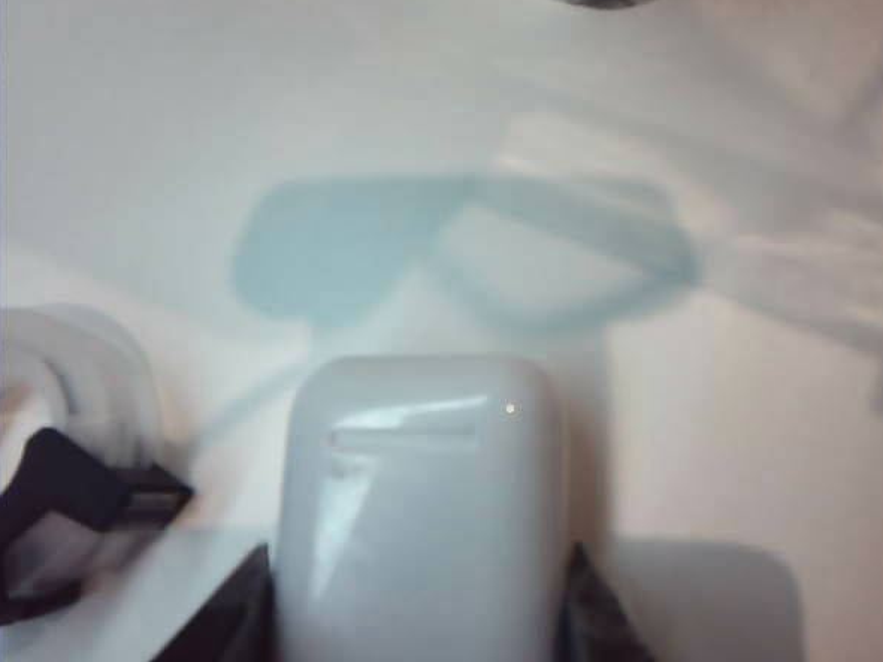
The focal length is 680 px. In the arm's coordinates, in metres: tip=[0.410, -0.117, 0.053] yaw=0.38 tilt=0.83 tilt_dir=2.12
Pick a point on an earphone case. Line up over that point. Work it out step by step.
Earphone case: at (419, 507)
Going straight down, the gripper lands at: (421, 576)
Gap right in the image ≈ 0.001 m
Gap up in the image ≈ 0.008 m
Image right, in the arm's axes = (cos(yaw), sin(yaw)) = (cos(0.38), sin(0.38)) = (0.929, 0.371)
Image up, in the arm's axes = (-sin(yaw), cos(yaw)) = (-0.371, 0.929)
Move = gap right * image right + gap up * image up = 0.001 * (0.929, 0.371) + 0.008 * (-0.371, 0.929) = (-0.002, 0.008) m
New position = tip + move = (0.410, -0.117) + (-0.002, 0.008) = (0.408, -0.109) m
Length of the move = sqrt((-0.002)^2 + 0.008^2) = 0.008 m
Lined up to begin with (within 0.02 m)? 0.008 < 0.02, so yes
